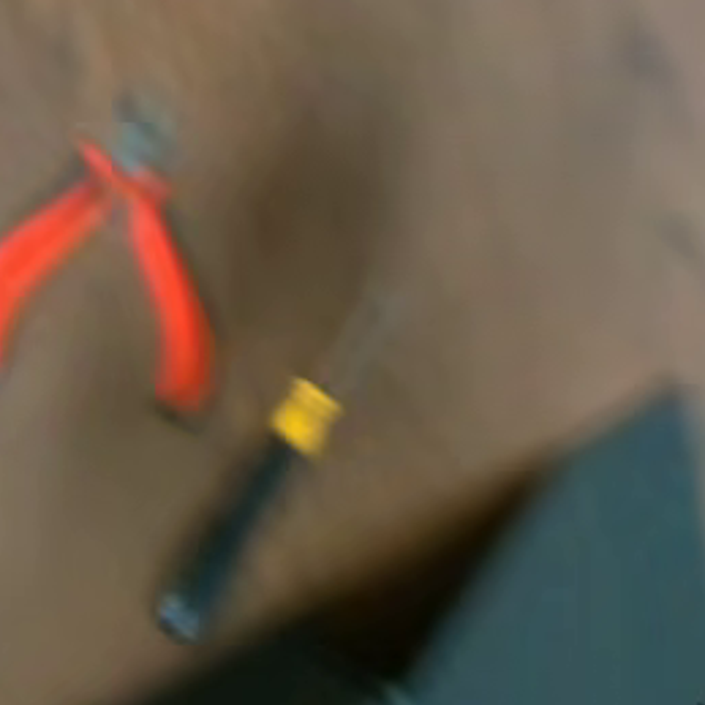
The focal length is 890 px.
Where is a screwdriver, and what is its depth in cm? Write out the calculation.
Position in the image: (306, 412)
Endpoints: (174, 635), (381, 292)
Span in the image = sqrt((381 - 174)**2 + (635 - 292)**2) = 401 px
Real span ~ 14.8 cm
Distance from the camera = focal length * real span / span in the image = 890 * 14.8 / 401 = 32.8 cm
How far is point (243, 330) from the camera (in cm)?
31.2
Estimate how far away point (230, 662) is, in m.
0.314
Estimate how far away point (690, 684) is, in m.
0.463
